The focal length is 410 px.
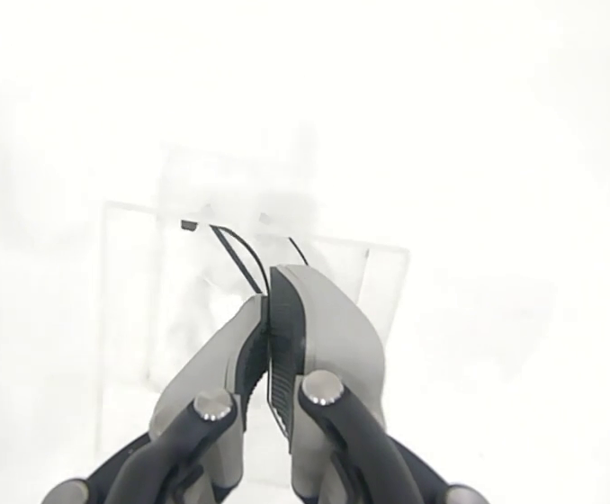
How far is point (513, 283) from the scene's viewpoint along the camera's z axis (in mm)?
166

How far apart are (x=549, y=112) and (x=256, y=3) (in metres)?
0.107

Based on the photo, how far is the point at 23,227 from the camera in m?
0.155

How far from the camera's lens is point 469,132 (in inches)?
6.06

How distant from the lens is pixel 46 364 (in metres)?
0.167

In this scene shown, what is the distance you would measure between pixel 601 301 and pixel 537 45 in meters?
0.098

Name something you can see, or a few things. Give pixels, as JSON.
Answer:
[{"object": "clear tray", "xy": [118, 298]}]

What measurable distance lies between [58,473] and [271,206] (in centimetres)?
17.0

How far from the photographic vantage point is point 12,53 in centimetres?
14.3

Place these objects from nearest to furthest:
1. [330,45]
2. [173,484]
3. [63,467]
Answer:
[173,484], [330,45], [63,467]

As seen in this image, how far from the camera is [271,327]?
106 mm

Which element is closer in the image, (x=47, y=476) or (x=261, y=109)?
(x=261, y=109)

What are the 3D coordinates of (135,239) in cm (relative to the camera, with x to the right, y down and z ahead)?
(-6.9, -0.4, 15.7)

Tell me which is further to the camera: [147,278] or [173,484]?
[147,278]

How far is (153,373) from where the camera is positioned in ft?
0.556

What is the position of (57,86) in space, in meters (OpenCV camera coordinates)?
(-0.092, -0.060, 0.145)

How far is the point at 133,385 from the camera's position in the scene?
171 mm

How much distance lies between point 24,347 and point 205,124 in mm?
127
